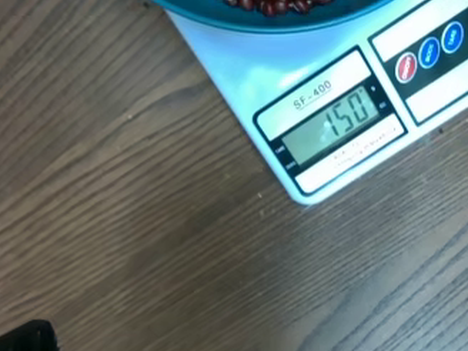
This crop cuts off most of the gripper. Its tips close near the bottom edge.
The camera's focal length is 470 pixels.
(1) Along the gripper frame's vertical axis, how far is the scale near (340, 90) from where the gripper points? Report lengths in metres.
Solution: 0.008m up
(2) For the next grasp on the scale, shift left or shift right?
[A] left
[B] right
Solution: B
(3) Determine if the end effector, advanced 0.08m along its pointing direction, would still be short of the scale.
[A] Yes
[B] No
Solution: A
